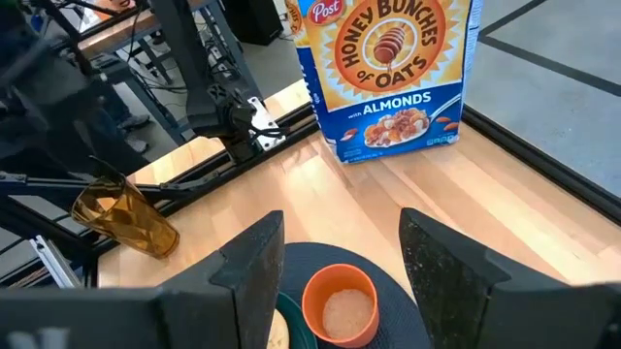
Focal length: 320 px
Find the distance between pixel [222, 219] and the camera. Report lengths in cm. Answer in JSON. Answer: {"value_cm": 58.0}
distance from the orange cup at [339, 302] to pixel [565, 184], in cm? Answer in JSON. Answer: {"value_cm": 35.0}
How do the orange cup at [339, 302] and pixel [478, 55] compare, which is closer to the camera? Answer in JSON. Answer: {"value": "orange cup at [339, 302]"}
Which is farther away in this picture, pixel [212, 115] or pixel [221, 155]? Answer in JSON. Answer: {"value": "pixel [221, 155]"}
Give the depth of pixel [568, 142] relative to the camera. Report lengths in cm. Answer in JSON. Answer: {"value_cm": 139.2}
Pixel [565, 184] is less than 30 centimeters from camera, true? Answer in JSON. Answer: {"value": false}
